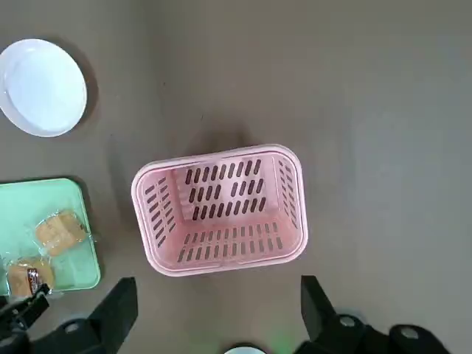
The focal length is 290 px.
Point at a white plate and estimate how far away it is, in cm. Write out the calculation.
Location: (43, 88)
Edge pixels: (43, 40), (43, 136)
Size in the image = 136 - 40 = 96 px
True size ≈ 18.5 cm
Distance = focal length · true size / size in the image = 290 · 18.5 / 96 = 55.9 cm
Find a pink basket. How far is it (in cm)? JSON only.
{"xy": [225, 210], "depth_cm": 62.4}
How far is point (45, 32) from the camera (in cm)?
55.1
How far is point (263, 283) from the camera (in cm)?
65.8
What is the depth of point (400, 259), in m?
0.635
